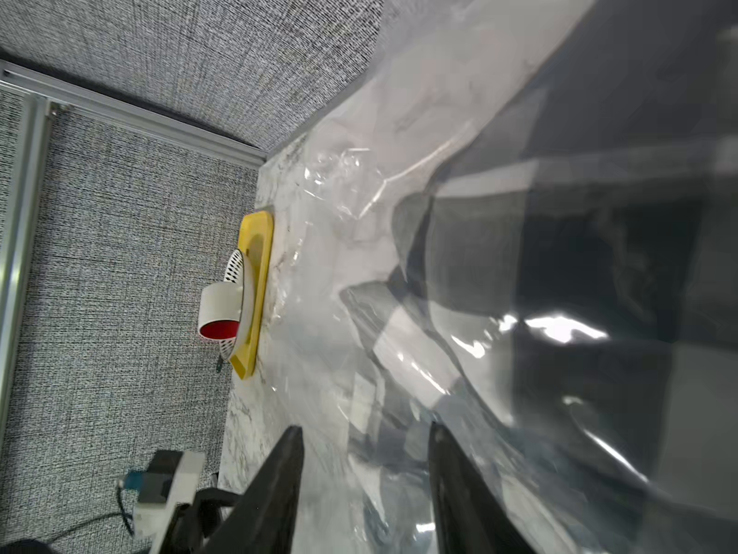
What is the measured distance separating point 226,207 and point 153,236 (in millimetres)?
169

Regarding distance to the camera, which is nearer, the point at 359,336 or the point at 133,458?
the point at 359,336

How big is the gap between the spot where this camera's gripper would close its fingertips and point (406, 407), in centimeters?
16.9

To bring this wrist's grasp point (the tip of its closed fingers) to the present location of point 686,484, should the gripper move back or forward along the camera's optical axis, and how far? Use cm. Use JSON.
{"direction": "forward", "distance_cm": 2.7}

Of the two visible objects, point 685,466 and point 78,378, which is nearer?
point 685,466

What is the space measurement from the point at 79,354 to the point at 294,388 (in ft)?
1.730

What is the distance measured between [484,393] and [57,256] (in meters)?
0.808

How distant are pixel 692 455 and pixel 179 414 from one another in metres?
0.877

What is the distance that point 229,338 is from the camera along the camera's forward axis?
634 millimetres

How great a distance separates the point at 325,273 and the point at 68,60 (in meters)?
0.605

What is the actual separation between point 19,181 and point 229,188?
365 millimetres

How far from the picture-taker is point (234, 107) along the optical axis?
1.988 ft

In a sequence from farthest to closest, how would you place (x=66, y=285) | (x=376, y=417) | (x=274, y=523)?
(x=66, y=285) > (x=376, y=417) > (x=274, y=523)

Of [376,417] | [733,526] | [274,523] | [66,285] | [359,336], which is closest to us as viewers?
[274,523]

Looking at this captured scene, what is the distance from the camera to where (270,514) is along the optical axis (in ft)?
0.220

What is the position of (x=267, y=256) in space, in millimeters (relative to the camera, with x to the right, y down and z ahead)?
(-193, -37, 587)

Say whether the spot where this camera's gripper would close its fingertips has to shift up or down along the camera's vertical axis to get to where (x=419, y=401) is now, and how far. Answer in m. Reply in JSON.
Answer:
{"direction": "down", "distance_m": 0.042}

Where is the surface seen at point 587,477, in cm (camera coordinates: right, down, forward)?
(10.3, 8.8, 15.0)

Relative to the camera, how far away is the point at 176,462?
0.298m

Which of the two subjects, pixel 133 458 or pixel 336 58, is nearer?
pixel 336 58

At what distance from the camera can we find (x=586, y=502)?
0.489 ft

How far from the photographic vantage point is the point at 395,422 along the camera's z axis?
0.863 feet

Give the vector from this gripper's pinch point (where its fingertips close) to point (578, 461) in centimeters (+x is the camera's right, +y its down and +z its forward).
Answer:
(10.2, 3.5, 5.7)

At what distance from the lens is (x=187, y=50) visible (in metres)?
0.455

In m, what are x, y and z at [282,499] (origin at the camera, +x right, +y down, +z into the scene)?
(-0.021, 0.050, 0.075)

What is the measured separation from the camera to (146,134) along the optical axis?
66.3cm

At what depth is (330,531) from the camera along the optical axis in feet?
1.061
